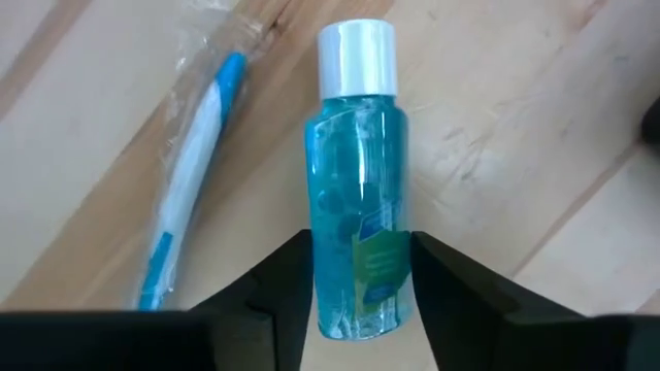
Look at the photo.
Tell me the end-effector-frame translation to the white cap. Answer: 0.4 cm left, 6.0 cm up, 0.1 cm back
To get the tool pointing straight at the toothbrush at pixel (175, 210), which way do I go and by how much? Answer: 6.0 cm left, 1.1 cm up
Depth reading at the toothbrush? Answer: 10.6 cm
